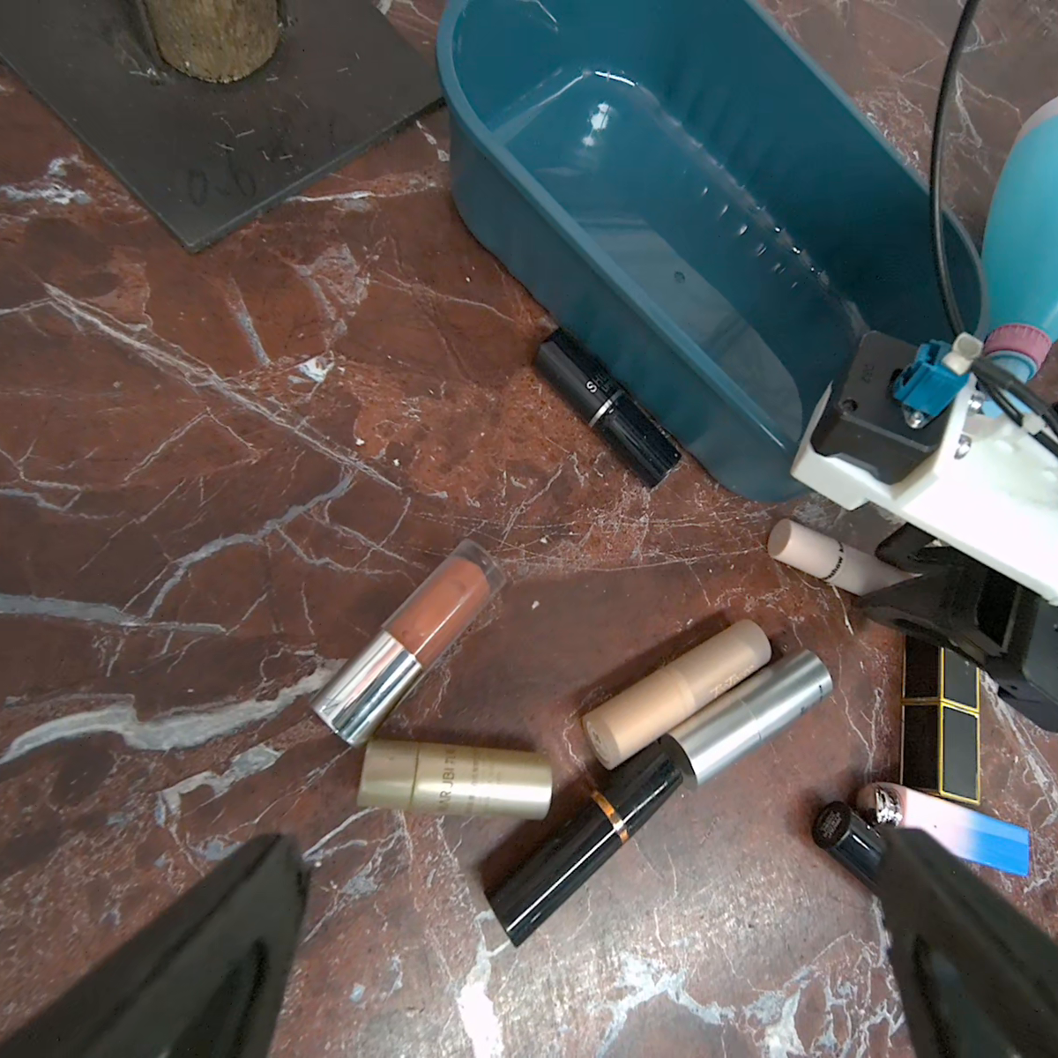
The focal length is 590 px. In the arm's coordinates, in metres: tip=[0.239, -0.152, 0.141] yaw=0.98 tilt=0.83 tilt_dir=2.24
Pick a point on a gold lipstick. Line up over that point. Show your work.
Gold lipstick: at (455, 778)
Spot straight below the gripper: (476, 793)
Error right in the picture: about -0.008 m
Error up in the picture: about 0.004 m
Picture right, in the arm's axes = (cos(yaw), sin(yaw)) = (cos(0.98), sin(0.98)) = (0.557, 0.830)
Picture up, in the arm's axes = (-sin(yaw), cos(yaw)) = (-0.830, 0.557)
Move = error right * picture right + error up * picture up = -0.008 * (0.557, 0.830) + 0.004 * (-0.830, 0.557) = (-0.008, -0.004) m
Target = tip + move = (0.239, -0.152) + (-0.008, -0.004) = (0.231, -0.156) m
Length of the move = sqrt((-0.008)^2 + (-0.004)^2) = 0.009 m
Lined up already (within 0.02 m)? 0.009 < 0.02, so yes
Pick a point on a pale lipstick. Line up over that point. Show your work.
Pale lipstick: at (830, 553)
Spot straight below the gripper: (476, 793)
Error right in the picture: about 0.158 m
Error up in the picture: about 0.091 m
Picture right, in the arm's axes = (cos(yaw), sin(yaw)) = (cos(0.98), sin(0.98)) = (0.557, 0.830)
Picture up, in the arm's axes = (-sin(yaw), cos(yaw)) = (-0.830, 0.557)
Move = error right * picture right + error up * picture up = 0.158 * (0.557, 0.830) + 0.091 * (-0.830, 0.557) = (0.012, 0.182) m
Target = tip + move = (0.239, -0.152) + (0.012, 0.182) = (0.251, 0.030) m
Length of the move = sqrt(0.012^2 + 0.182^2) = 0.182 m
Lined up already (within 0.02 m)? 0.182 >= 0.02, so no
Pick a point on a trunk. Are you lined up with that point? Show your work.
Trunk: at (212, 37)
Spot straight below the gripper: (476, 793)
Error right in the picture: about -0.119 m
Error up in the picture: about 0.258 m
Picture right, in the arm's axes = (cos(yaw), sin(yaw)) = (cos(0.98), sin(0.98)) = (0.557, 0.830)
Picture up, in the arm's axes = (-sin(yaw), cos(yaw)) = (-0.830, 0.557)
Move = error right * picture right + error up * picture up = -0.119 * (0.557, 0.830) + 0.258 * (-0.830, 0.557) = (-0.280, 0.045) m
Target = tip + move = (0.239, -0.152) + (-0.280, 0.045) = (-0.041, -0.107) m
Length of the move = sqrt((-0.280)^2 + 0.045^2) = 0.284 m
Lined up (within 0.02 m)? 0.284 >= 0.02, so no
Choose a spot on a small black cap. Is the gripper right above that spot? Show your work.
Small black cap: at (838, 823)
Spot straight below the gripper: (476, 793)
Error right in the picture: about 0.150 m
Error up in the picture: about -0.016 m
Picture right, in the arm's axes = (cos(yaw), sin(yaw)) = (cos(0.98), sin(0.98)) = (0.557, 0.830)
Picture up, in the arm's axes = (-sin(yaw), cos(yaw)) = (-0.830, 0.557)
Move = error right * picture right + error up * picture up = 0.150 * (0.557, 0.830) + (-0.016) * (-0.830, 0.557) = (0.097, 0.116) m
Target = tip + move = (0.239, -0.152) + (0.097, 0.116) = (0.336, -0.036) m
Length of the move = sqrt(0.097^2 + 0.116^2) = 0.151 m
Lined up (within 0.02 m)? 0.151 >= 0.02, so no
